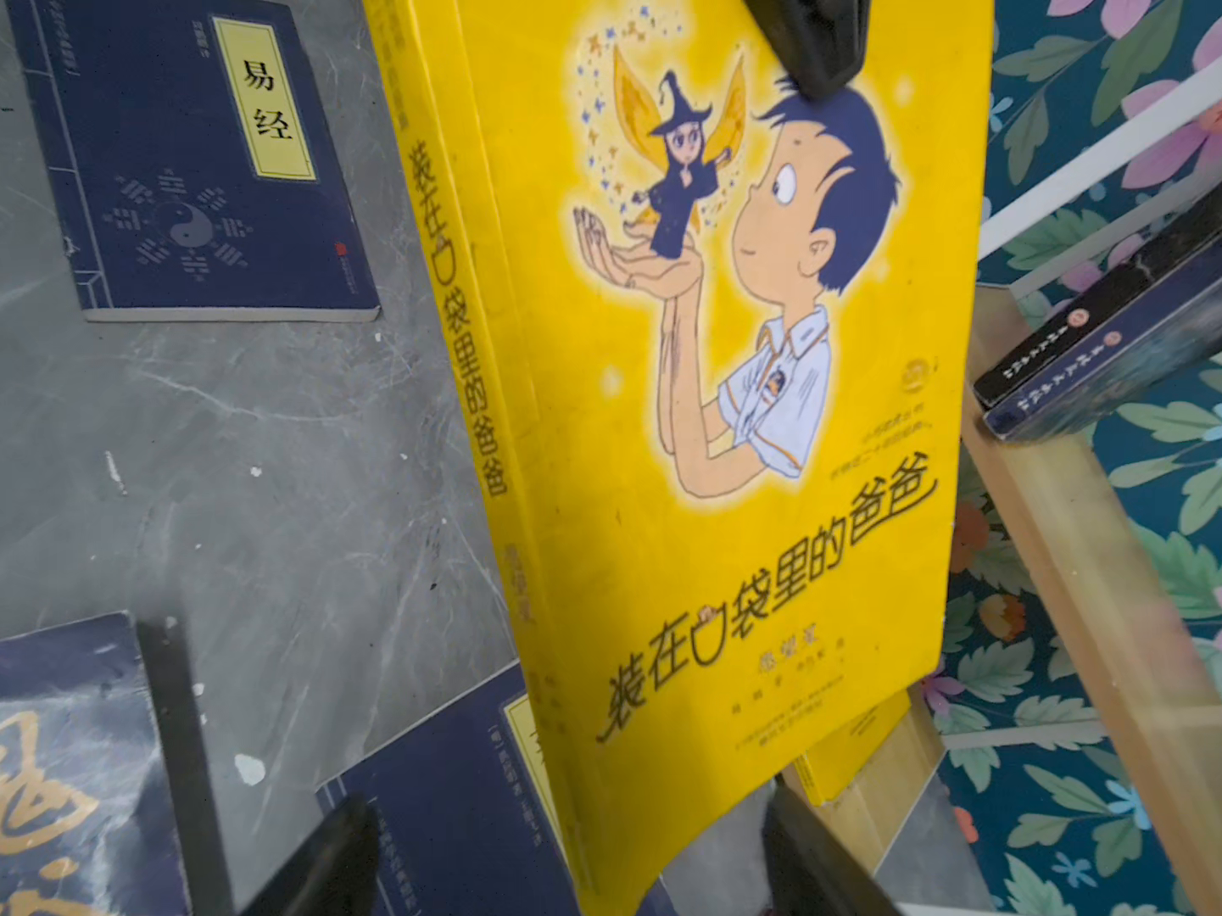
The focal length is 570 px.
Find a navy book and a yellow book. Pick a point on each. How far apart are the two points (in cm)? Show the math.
Navy book: at (208, 224), depth ≈ 28.2 cm
Yellow book: at (829, 765), depth ≈ 36.2 cm
Difference in the image plane ≈ 44.7 cm
Depth difference = 36.2 − 28.2 = 8.0 cm
Distance = √(difference in the image plane² + depth difference²) = √(44.7² + 8.0²) = 45.4 cm
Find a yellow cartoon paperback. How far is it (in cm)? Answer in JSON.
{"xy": [700, 245], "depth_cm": 12.2}
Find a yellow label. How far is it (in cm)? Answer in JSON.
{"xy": [259, 79], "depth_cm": 32.0}
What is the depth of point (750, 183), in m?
0.124
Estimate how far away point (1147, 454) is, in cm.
42.6
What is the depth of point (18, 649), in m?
0.176
